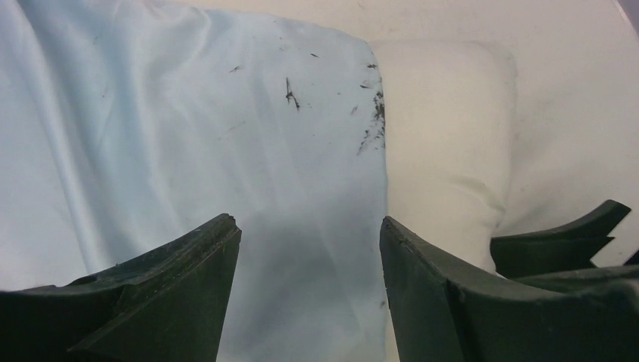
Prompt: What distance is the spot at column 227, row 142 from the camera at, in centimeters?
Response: 19.4

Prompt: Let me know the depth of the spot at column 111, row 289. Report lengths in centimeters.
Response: 6.2

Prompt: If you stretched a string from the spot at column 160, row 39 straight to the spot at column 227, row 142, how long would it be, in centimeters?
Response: 7.9

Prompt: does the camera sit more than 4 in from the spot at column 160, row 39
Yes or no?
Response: yes

